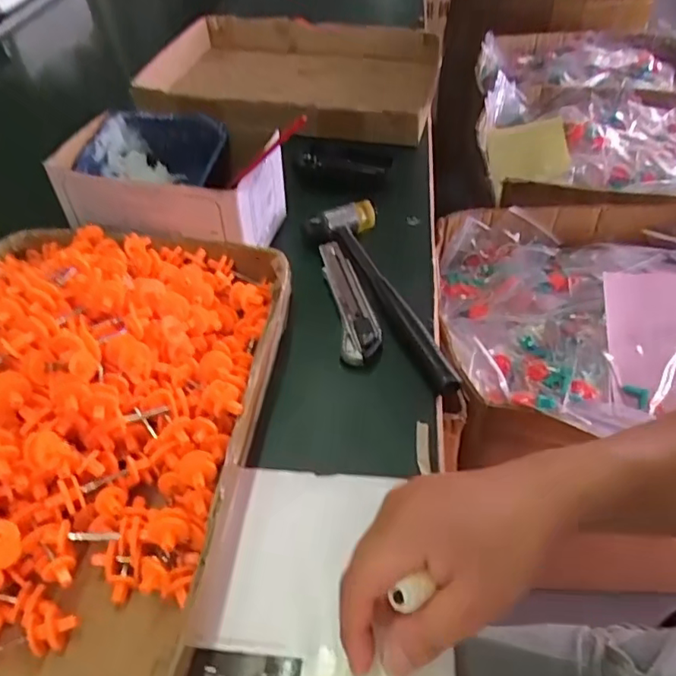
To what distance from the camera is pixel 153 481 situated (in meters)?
0.365

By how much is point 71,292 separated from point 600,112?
1067 mm

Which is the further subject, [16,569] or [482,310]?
[482,310]

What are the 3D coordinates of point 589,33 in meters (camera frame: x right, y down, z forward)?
(0.616, -0.747, 1.376)

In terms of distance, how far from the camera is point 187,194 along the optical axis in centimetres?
47.6

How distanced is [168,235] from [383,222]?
0.918ft

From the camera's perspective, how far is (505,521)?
0.292 meters

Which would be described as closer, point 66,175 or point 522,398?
point 66,175

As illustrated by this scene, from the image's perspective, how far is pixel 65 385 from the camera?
334 mm

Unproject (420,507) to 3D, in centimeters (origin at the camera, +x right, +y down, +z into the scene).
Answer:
(4.3, 8.8, 29.2)

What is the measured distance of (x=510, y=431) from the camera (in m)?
0.658

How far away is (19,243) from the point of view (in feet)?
1.658

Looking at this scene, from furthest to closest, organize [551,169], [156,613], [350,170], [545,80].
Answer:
[545,80] > [551,169] > [350,170] > [156,613]

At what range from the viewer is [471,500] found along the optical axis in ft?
0.973

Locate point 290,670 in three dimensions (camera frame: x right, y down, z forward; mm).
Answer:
(-26, 183, 308)

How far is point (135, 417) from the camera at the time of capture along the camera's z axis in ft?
1.209

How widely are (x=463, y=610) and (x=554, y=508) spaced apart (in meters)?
0.071

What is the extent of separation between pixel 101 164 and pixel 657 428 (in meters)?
0.529

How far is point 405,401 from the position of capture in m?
0.657

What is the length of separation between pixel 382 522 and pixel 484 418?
1.280ft

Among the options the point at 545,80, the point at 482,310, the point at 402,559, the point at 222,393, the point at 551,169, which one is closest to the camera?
the point at 402,559

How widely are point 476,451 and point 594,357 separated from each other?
21.2cm

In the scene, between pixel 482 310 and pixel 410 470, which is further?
pixel 482 310
